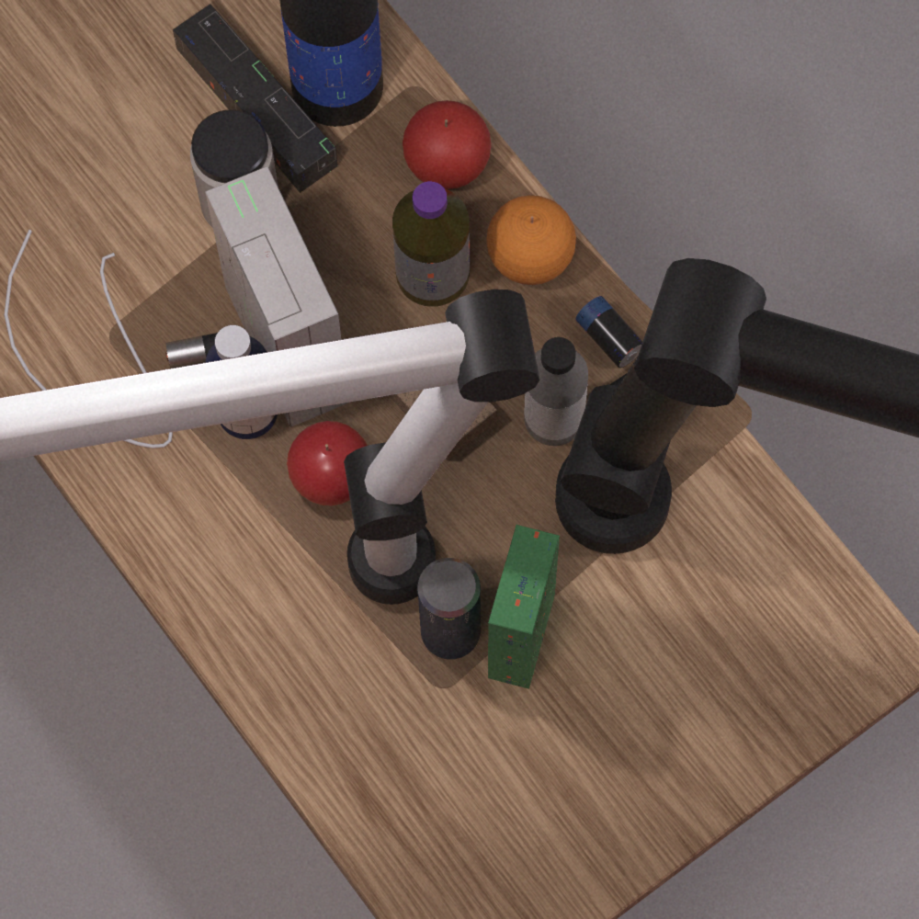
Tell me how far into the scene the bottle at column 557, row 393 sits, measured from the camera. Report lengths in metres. 2.41
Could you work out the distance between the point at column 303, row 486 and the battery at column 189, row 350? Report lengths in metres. 0.18
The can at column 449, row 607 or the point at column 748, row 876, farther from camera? point at column 748, row 876
